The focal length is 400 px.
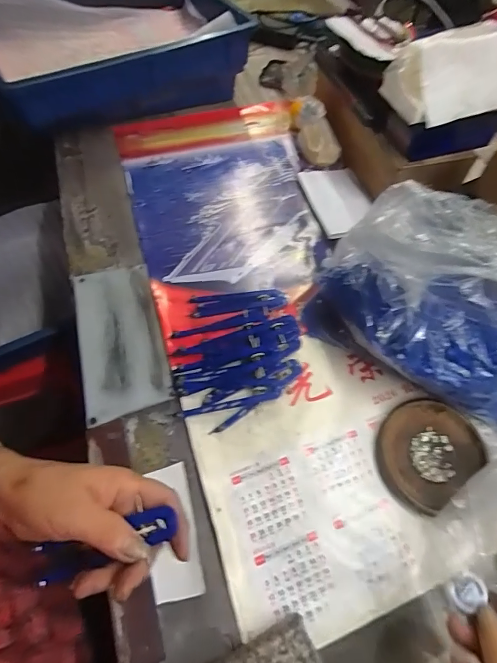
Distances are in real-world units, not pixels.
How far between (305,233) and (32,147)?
173.8 cm

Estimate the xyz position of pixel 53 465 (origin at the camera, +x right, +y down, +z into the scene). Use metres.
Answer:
(-0.149, 0.099, 0.326)

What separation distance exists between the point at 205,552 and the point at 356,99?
0.643m

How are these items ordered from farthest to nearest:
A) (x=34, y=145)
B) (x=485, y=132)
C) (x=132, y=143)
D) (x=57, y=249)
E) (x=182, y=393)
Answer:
(x=34, y=145)
(x=57, y=249)
(x=132, y=143)
(x=485, y=132)
(x=182, y=393)

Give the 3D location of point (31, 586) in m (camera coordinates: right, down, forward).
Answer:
(-0.165, 0.191, 0.341)

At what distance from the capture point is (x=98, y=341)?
1.625 ft

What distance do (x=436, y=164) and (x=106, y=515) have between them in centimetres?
57.9

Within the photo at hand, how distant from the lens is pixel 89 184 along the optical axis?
0.636 meters

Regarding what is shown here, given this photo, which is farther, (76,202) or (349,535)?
(76,202)

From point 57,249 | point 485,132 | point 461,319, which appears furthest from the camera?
point 57,249

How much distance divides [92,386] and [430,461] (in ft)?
1.245

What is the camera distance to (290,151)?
680mm

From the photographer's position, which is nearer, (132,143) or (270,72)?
(132,143)

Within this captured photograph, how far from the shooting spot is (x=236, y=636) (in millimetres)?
375

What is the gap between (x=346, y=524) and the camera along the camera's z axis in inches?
16.46

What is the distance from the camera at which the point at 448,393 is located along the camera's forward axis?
1.381 ft

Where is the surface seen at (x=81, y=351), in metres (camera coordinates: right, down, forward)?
(-0.199, 0.019, 0.489)

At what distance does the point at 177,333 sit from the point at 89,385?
112 millimetres

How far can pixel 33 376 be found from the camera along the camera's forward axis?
0.711 metres

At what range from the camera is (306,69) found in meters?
0.729

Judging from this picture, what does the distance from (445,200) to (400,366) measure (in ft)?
0.647

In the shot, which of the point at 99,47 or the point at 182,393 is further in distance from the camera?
the point at 99,47

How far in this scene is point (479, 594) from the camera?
30.5 centimetres
